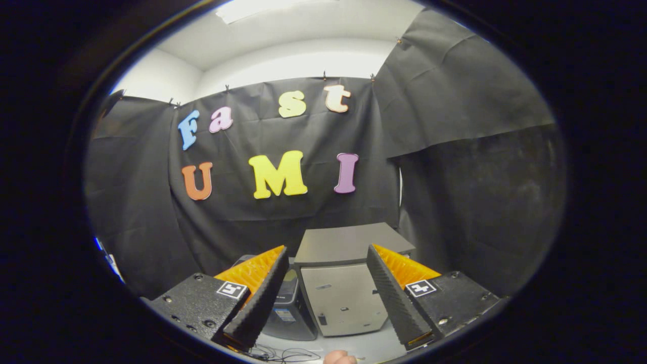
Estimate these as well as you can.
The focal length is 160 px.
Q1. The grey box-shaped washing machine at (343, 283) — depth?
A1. 395 mm

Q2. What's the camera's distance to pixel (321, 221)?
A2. 1029 mm

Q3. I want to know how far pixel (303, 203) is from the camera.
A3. 1014 mm

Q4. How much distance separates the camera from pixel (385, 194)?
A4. 1004 mm

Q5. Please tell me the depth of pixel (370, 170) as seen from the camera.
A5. 1025 mm

